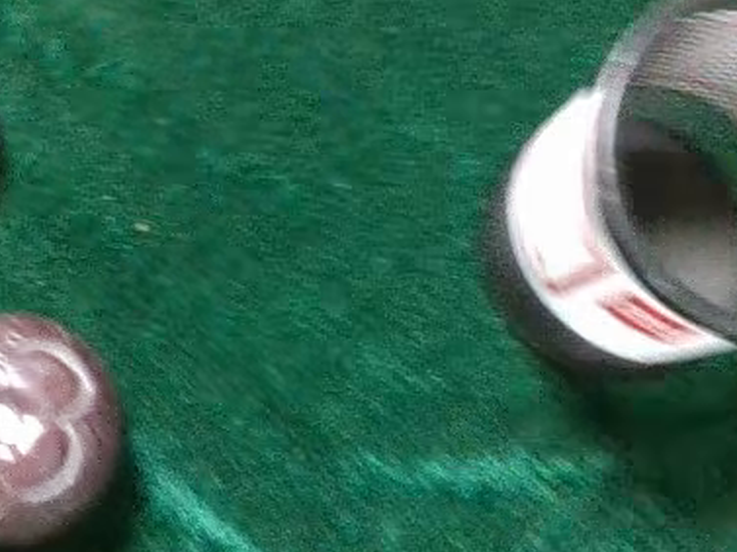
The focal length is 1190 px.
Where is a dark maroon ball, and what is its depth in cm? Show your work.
Location: (4, 412)
Edge pixels: (3, 316), (3, 543)
Apparent size = 543 - 316 = 227 px
Actual size: about 5.6 cm
Depth = focal length * actual size / apparent size = 1190 * 5.6 / 227 = 29.4 cm
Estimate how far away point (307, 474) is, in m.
0.34
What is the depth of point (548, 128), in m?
0.31
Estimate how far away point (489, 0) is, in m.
0.38
